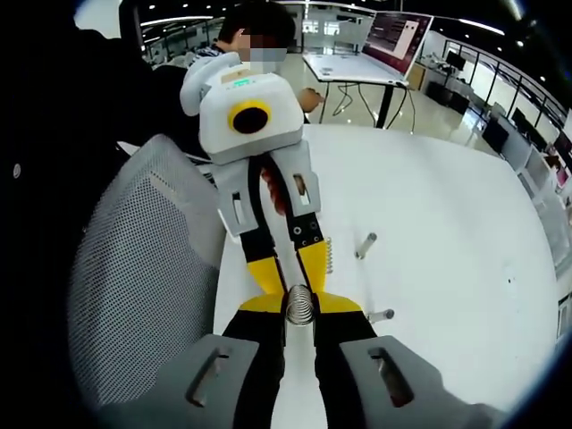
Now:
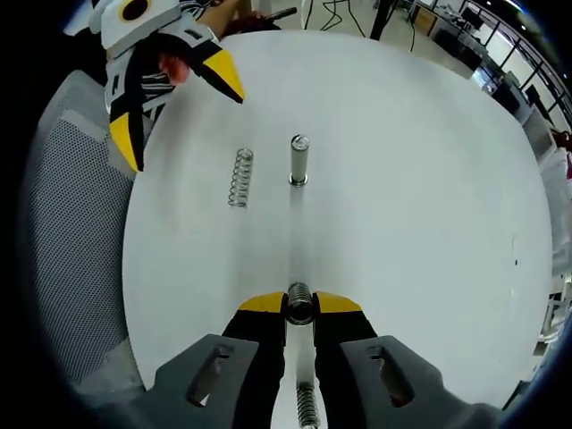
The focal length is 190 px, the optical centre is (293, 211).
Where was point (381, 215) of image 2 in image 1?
[407, 273]
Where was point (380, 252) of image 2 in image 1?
[409, 294]
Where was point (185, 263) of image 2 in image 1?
hidden
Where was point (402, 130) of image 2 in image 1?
[415, 215]
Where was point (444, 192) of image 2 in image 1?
[444, 251]
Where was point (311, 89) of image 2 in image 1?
[356, 190]
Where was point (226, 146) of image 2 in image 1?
hidden
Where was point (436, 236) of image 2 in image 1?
[441, 279]
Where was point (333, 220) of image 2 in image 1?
[382, 279]
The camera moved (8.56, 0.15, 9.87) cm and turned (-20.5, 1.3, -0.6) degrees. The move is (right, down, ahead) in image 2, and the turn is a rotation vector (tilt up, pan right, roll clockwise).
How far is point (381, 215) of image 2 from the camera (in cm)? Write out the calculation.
In image 1: (407, 273)
Lens distortion: too large to triangulate
Depth by eye ≈ 15.7 cm
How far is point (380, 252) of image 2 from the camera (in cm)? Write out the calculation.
In image 1: (409, 294)
Lens distortion: too large to triangulate
Depth by eye ≈ 14.9 cm
